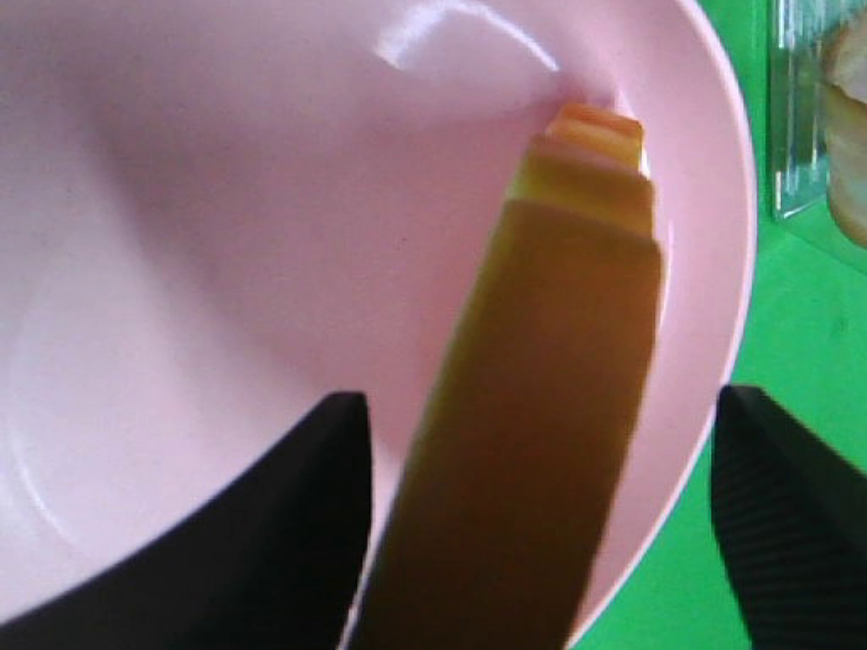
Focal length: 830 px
Question: What is the separation between the fingertips and the plate at (280, 70) in centimeters? Number only.
Answer: 8.0

